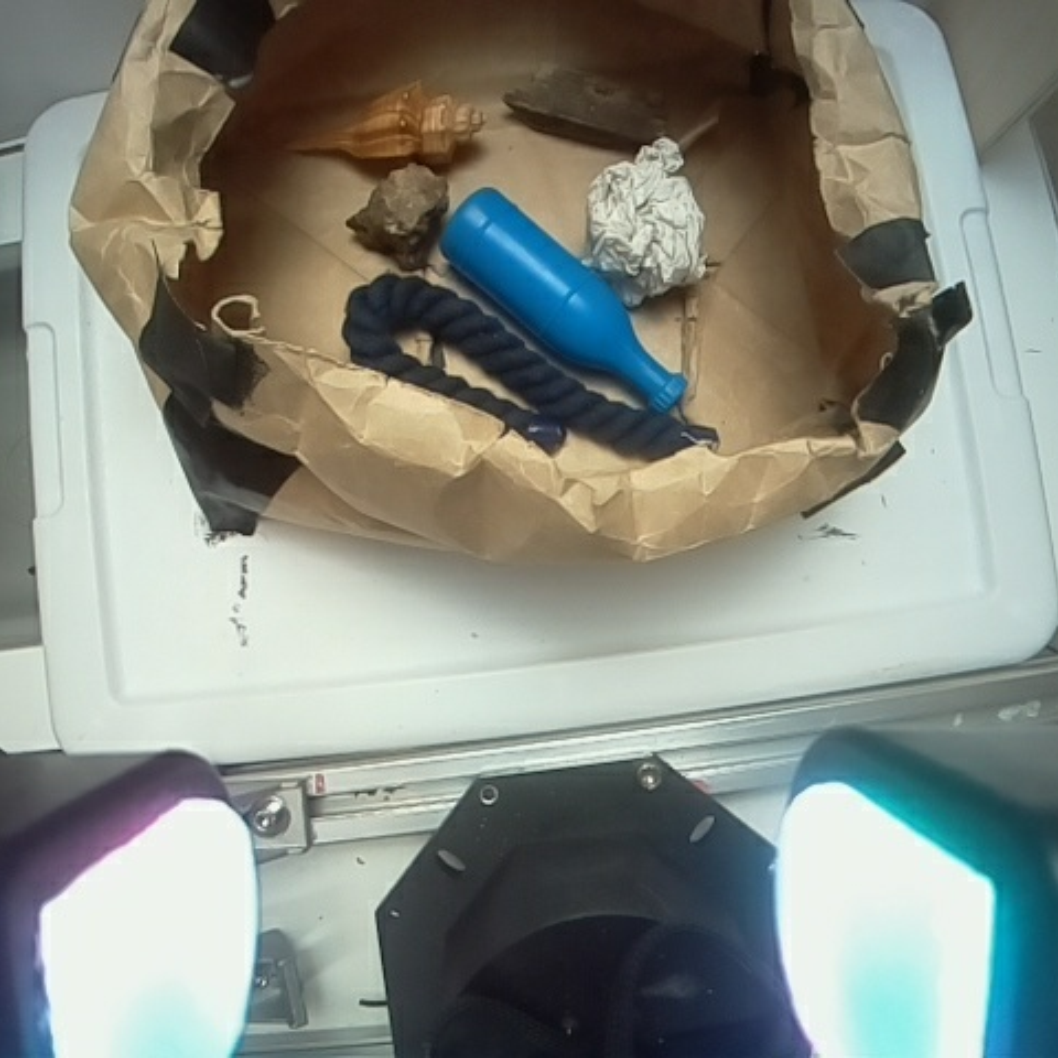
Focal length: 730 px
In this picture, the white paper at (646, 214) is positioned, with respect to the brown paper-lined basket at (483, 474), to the right.
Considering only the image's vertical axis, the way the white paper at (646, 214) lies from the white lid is up.
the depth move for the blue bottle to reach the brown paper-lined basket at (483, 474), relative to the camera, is closer
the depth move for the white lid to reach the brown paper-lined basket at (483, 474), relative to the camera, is closer
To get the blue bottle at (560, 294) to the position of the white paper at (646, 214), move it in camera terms 0.032 metres right, 0.028 metres up and 0.008 metres back.
